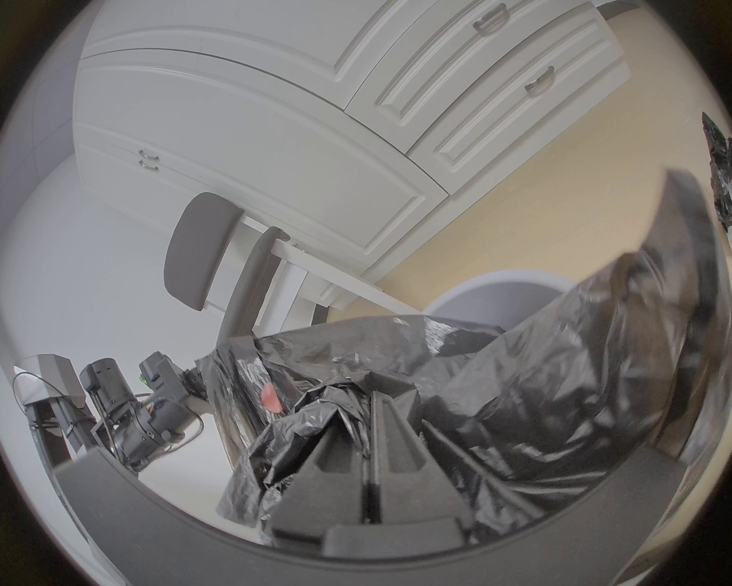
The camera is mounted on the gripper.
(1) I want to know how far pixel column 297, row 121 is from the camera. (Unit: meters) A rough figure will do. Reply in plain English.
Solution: Measured from the camera, pixel column 297, row 121 is 0.38 meters away.
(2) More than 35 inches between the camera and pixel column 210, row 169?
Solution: no
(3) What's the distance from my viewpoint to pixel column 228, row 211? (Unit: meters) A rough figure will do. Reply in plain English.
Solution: From the viewpoint of this photo, pixel column 228, row 211 is 0.52 meters away.
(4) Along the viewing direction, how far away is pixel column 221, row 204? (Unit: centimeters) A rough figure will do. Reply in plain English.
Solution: The depth of pixel column 221, row 204 is 51 centimeters.
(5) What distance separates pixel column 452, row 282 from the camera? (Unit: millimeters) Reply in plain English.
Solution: Pixel column 452, row 282 sits 504 millimeters from the camera.
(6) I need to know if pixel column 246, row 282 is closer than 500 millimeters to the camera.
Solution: yes
